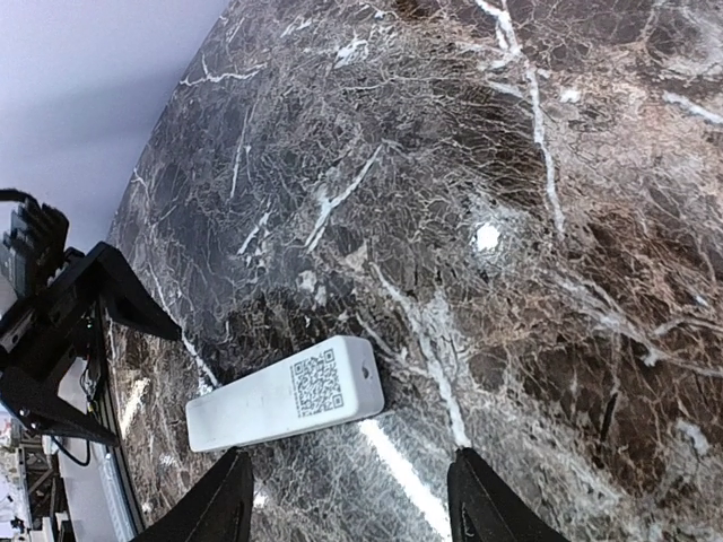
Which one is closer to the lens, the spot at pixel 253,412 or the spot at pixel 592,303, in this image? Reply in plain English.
Looking at the spot at pixel 253,412 and the spot at pixel 592,303, what sits nearer the lens is the spot at pixel 592,303.
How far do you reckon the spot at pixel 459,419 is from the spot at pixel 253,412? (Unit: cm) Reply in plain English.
The straight-line distance between the spot at pixel 459,419 and the spot at pixel 253,412 is 10.5 cm.
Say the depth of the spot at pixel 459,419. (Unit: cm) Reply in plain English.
From the viewpoint of this photo, the spot at pixel 459,419 is 13.9 cm away.
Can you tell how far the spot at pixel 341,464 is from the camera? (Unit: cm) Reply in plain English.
The estimated depth of the spot at pixel 341,464 from the camera is 17.0 cm.
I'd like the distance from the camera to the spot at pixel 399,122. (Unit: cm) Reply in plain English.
The estimated depth of the spot at pixel 399,122 from the camera is 19.2 cm.
